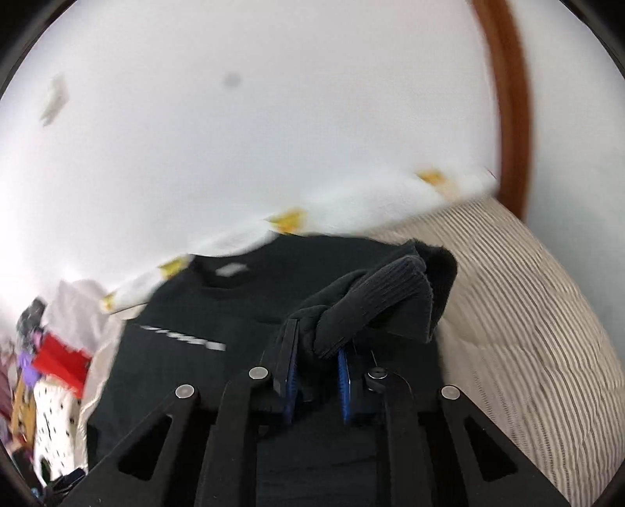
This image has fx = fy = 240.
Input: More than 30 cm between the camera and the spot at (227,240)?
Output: yes
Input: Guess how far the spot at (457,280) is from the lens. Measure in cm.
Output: 24.3 cm
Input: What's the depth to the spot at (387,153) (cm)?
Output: 33.1 cm
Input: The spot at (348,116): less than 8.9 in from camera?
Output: no
